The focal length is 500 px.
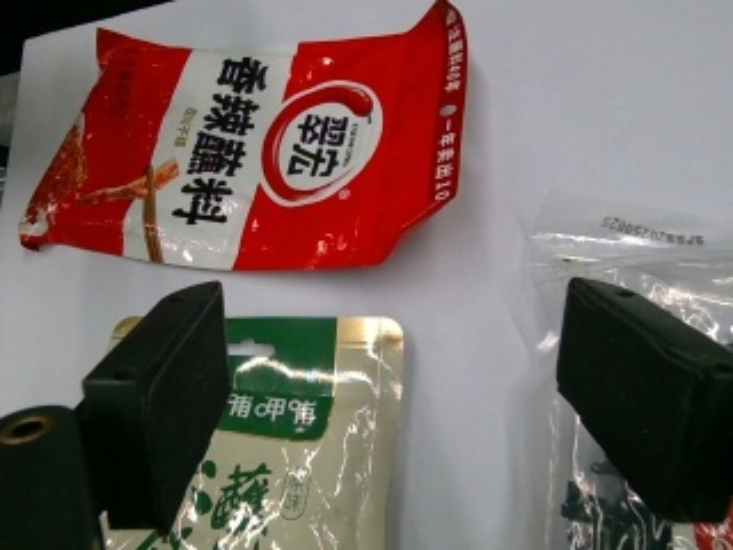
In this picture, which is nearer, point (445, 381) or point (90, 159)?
point (445, 381)

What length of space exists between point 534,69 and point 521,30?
34 millimetres

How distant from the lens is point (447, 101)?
232mm

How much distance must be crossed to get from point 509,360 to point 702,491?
4.92 inches

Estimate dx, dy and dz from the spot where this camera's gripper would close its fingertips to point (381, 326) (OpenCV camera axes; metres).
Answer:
(0.001, 0.014, 0.083)

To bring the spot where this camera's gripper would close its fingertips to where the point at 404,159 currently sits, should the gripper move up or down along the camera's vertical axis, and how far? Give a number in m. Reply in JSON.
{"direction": "up", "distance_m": 0.059}

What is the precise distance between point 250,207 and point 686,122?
0.22 m

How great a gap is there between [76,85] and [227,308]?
0.20 m

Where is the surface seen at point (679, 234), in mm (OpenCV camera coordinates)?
(134, -17, 217)

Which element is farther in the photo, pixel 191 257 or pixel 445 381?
pixel 191 257

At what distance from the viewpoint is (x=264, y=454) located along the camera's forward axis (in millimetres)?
178

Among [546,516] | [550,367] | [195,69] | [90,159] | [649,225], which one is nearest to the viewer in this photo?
[546,516]

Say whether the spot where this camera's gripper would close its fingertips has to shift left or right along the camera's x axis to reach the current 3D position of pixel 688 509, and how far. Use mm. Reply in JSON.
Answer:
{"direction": "right", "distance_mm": 41}

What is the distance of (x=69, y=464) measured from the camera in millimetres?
55

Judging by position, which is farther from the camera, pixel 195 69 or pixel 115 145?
pixel 195 69

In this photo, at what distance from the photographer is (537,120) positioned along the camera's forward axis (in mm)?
256

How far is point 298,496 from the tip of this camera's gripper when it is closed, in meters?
0.09

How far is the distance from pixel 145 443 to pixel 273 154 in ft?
0.69

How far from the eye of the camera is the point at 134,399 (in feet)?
0.20

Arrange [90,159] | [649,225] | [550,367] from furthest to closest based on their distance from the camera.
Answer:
[90,159] > [649,225] > [550,367]

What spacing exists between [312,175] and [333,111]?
0.04 metres

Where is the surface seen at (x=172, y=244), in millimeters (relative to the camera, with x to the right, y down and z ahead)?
(-91, -15, 230)

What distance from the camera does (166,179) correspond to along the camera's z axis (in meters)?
0.25

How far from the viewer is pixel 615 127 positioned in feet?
0.82

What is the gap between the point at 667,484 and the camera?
2.86 inches

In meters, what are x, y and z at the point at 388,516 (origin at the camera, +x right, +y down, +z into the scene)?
(0.007, 0.083, 0.172)

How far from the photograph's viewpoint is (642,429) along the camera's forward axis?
78 mm
